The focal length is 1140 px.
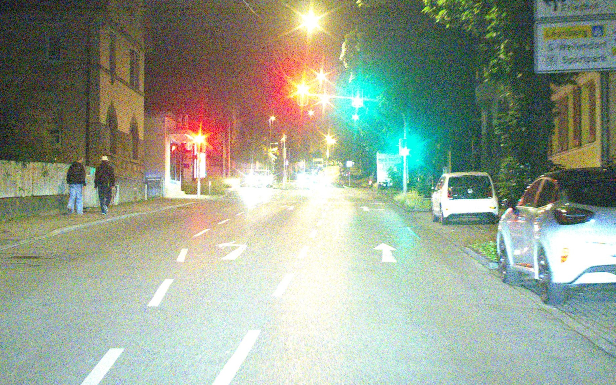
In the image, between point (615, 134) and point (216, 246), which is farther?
point (615, 134)

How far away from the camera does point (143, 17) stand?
4727cm

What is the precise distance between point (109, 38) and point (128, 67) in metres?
3.11

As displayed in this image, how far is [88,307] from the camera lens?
12629 mm

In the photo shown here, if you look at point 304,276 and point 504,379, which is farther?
point 304,276

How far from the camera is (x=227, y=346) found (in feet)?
32.6

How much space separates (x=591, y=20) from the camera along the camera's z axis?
17043mm

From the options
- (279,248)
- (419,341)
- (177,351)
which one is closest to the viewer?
(177,351)

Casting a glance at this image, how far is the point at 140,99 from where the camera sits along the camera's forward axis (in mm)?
46993

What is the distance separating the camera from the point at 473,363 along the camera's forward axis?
920cm

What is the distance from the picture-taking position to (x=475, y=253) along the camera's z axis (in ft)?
71.0

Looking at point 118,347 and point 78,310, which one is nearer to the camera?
point 118,347

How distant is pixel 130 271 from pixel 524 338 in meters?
8.09

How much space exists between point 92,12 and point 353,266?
2515cm

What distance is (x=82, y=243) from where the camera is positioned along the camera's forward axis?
23265 mm

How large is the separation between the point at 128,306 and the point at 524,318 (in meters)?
4.37

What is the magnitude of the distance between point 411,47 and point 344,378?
3867 centimetres

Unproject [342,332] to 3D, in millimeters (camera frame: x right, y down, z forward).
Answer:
(329, 1330, 10886)

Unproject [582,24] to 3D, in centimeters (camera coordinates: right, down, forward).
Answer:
(413, -252, 1709)

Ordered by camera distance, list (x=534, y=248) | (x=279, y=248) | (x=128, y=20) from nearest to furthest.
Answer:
(x=534, y=248), (x=279, y=248), (x=128, y=20)

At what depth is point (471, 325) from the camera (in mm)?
11408

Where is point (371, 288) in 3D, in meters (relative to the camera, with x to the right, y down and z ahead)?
(0.83, 1.26, 14.97)

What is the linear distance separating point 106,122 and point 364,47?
495 inches
